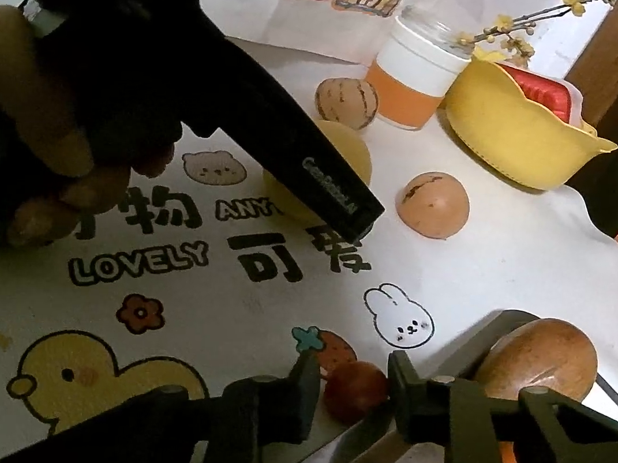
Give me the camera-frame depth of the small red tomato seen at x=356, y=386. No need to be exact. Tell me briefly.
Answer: I'd estimate 154 mm.
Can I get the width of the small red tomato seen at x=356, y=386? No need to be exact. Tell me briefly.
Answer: Probably around 25 mm.
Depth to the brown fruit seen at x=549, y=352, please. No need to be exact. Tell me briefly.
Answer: Looks like 179 mm.
